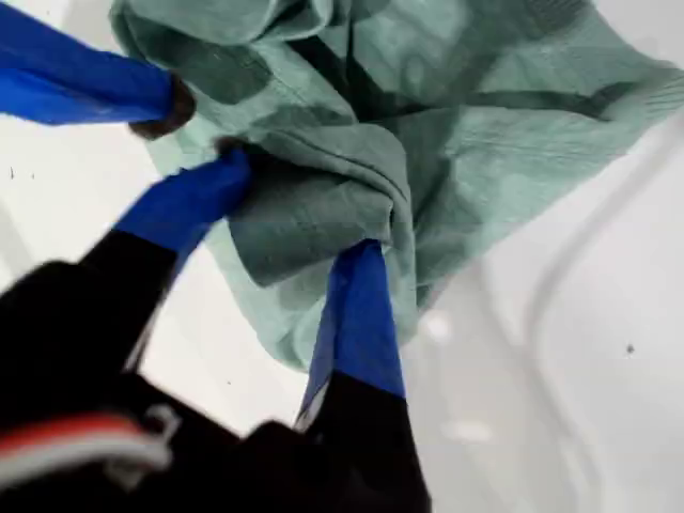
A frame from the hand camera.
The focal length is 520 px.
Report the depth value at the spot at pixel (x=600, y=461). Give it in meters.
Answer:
approximately 0.218 meters
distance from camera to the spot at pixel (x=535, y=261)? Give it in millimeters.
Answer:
approximately 207 millimeters
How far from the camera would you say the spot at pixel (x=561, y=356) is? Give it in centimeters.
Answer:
approximately 21.3 centimeters
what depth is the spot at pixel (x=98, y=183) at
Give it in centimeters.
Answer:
approximately 30.2 centimeters
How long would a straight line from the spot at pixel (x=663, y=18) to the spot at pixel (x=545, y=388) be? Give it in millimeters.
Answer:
approximately 142 millimeters
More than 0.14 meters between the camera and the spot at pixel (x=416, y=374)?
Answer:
yes
